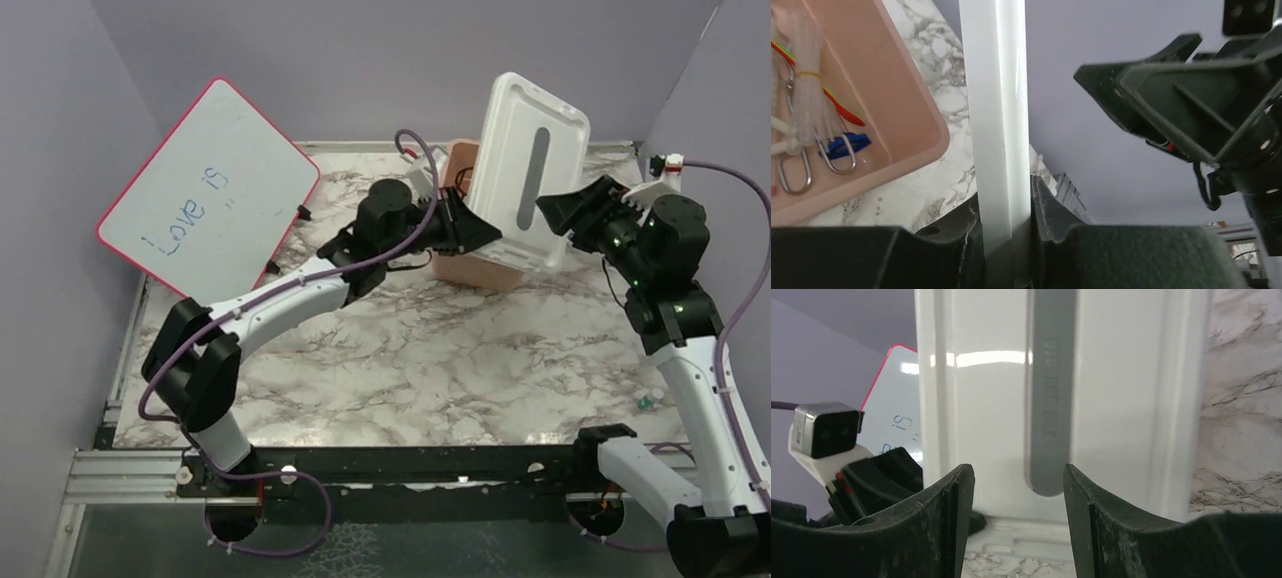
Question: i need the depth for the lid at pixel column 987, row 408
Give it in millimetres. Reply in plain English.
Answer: 199 mm from the camera.

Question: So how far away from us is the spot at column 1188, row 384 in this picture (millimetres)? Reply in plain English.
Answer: Close to 164 mm.

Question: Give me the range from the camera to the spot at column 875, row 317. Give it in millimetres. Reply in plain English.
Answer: Its depth is about 716 mm.

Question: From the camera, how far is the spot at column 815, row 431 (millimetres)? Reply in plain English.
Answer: Looks like 211 mm.

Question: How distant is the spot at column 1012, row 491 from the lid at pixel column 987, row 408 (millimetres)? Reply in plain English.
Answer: They're about 66 mm apart.

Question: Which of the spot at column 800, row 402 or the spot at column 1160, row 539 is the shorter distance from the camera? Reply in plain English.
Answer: The nearer one is the spot at column 1160, row 539.

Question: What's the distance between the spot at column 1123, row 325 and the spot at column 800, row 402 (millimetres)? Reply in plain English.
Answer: Just about 844 mm.

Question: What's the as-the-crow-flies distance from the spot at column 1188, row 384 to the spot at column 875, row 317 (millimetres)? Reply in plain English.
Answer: 804 mm

